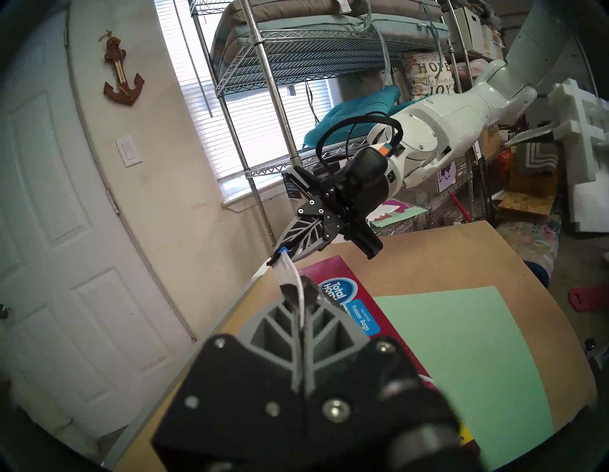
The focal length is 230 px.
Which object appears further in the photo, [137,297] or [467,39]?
[467,39]

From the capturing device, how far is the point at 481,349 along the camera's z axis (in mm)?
202

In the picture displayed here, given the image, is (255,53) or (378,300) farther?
(255,53)

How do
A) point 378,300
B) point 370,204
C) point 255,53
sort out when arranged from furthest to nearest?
point 255,53 > point 378,300 > point 370,204

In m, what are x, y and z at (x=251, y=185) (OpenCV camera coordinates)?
(-0.238, -0.227, 1.050)

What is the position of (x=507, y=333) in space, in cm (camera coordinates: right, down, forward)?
(21.3, 10.3, 20.4)

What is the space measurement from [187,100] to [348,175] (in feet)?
3.443

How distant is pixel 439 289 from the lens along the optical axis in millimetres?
303

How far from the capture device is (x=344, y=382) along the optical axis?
0.197ft

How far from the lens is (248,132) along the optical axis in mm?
1133

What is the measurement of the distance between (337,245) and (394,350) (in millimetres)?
465

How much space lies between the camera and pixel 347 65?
3.510 feet

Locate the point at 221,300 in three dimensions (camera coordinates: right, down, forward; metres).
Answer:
(-0.403, 0.323, 1.111)

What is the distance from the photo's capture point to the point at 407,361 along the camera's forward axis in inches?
2.63

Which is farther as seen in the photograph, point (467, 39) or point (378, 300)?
point (467, 39)

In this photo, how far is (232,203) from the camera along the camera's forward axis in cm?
104.6

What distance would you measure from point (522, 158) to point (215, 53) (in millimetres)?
2107

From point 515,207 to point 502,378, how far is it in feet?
6.089

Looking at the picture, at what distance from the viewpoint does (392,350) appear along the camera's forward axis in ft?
0.229

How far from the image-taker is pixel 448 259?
1.161 ft

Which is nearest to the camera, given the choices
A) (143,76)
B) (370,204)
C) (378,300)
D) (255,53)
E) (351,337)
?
(351,337)

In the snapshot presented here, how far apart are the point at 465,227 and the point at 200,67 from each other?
1198mm

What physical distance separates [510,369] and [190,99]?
1273mm
